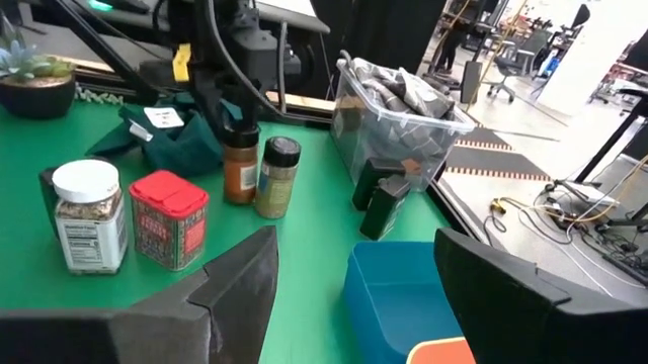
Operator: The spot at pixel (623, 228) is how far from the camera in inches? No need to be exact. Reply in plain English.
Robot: Roughly 101 inches.
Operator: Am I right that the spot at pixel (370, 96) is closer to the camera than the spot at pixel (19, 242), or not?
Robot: nope
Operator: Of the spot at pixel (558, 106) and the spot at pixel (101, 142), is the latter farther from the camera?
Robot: nope
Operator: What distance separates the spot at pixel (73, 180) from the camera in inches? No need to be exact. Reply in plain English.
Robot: Its depth is about 10 inches.
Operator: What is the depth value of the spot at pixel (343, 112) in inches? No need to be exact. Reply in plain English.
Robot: It's roughly 25 inches from the lens.
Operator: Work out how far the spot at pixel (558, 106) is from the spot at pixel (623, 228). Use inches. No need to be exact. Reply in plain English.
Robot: It's about 126 inches.
